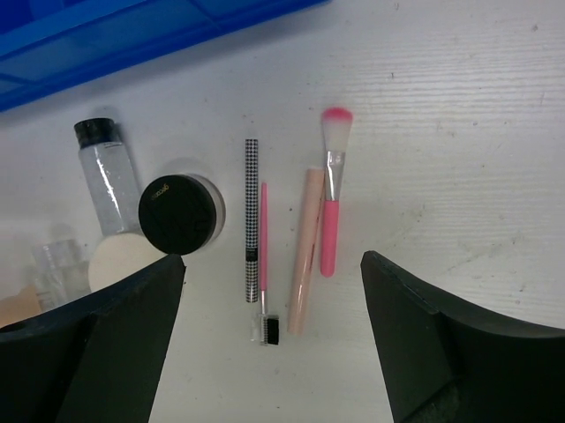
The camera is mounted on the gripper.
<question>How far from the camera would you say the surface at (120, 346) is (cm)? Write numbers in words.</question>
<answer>Nine centimetres.</answer>
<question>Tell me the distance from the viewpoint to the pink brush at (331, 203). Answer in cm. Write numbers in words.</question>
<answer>Twenty-five centimetres.</answer>
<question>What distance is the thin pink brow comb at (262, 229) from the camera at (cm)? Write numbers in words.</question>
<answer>Twenty-seven centimetres.</answer>
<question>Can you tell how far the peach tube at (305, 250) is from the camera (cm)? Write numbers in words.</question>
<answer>Twenty-six centimetres.</answer>
